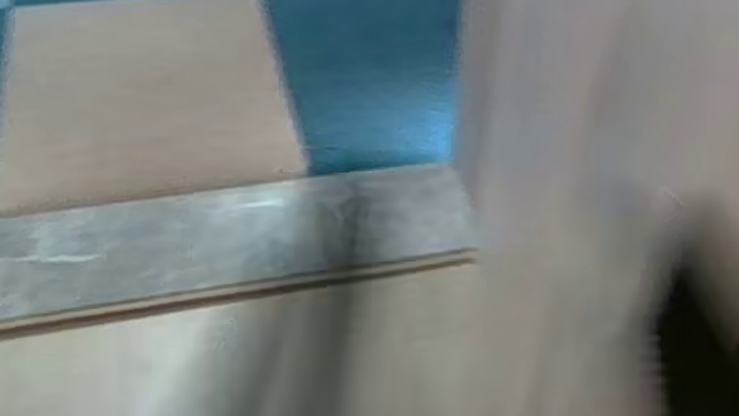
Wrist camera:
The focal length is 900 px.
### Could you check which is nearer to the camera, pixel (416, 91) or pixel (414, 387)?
Pixel (414, 387) sits closer.

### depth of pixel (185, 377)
Pixel (185, 377) sits about 1.23 m away.

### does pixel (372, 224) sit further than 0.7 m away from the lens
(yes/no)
yes

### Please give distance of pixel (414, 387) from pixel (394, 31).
~0.92 m

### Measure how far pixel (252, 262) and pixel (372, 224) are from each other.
That's roughly 0.20 m.

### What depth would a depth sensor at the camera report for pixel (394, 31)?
About 1.89 m from the camera.

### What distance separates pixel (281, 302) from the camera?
1.33 m or so.

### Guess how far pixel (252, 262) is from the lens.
About 1.38 m.

